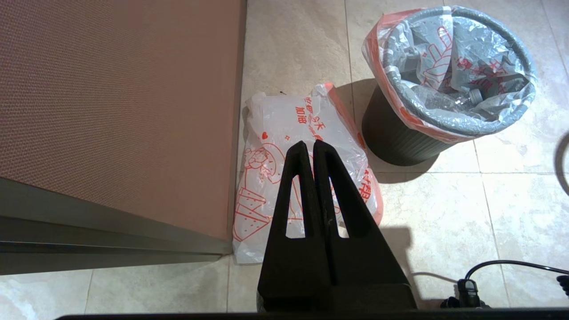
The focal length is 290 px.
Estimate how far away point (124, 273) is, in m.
0.663
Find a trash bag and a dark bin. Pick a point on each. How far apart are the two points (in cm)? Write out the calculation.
Trash bag: at (449, 60), depth ≈ 56.9 cm
Dark bin: at (403, 147), depth ≈ 61.7 cm
Offset across the image ≈ 18.3 cm
Depth offset = 61.7 - 56.9 = 4.8 cm
Distance = √(offset across the image² + depth offset²) = √(18.3² + 4.8²) = 18.9 cm
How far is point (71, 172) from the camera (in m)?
0.192
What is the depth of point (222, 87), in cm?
61.1
